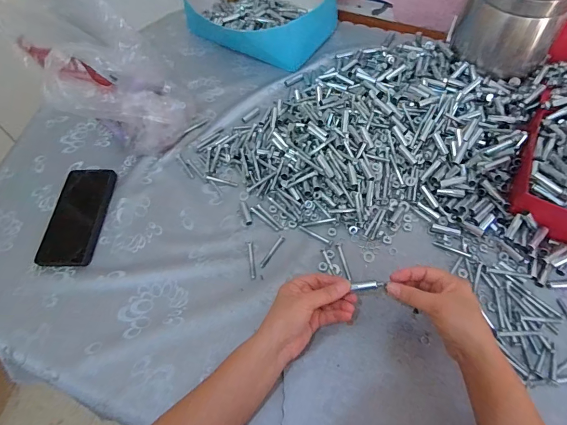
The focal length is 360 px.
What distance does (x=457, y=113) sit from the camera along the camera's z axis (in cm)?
59.1

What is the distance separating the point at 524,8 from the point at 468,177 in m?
0.28

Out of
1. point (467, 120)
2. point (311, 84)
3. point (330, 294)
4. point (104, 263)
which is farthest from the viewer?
point (311, 84)

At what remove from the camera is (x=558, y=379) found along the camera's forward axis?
413 millimetres

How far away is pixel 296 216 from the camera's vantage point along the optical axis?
543 mm

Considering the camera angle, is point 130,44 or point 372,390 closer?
point 372,390

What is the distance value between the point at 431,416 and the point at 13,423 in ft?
4.03

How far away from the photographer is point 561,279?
1.557 ft

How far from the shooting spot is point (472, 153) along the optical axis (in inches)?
21.46

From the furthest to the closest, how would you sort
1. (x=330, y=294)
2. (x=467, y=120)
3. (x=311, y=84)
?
(x=311, y=84) → (x=467, y=120) → (x=330, y=294)

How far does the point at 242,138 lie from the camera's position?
620mm

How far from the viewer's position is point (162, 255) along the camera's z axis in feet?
1.73

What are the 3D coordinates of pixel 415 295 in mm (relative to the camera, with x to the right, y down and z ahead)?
(150, 94, 403)

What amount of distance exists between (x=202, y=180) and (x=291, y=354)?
0.32 meters

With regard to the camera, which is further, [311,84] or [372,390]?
[311,84]

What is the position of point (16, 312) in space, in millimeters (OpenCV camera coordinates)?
(-355, 133, 491)

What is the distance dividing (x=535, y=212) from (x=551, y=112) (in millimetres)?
175

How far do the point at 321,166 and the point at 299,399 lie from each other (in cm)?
32.4

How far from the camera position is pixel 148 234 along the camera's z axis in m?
0.54

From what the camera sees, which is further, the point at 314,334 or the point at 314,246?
the point at 314,246

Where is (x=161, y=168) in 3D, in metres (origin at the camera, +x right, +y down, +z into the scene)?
(-0.204, -0.075, 0.609)

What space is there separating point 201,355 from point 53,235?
294 mm

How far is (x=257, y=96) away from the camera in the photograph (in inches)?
27.26
